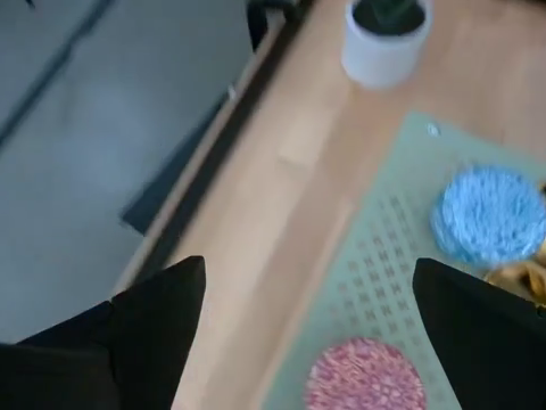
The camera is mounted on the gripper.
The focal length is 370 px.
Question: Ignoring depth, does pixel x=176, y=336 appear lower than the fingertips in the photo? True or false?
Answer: True.

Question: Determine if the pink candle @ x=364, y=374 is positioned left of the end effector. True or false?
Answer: False.

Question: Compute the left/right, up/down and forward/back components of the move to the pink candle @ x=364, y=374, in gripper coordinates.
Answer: Right: 1.5 inches, down: 3.8 inches, forward: 2.3 inches.

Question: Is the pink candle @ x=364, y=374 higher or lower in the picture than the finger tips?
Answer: Lower.

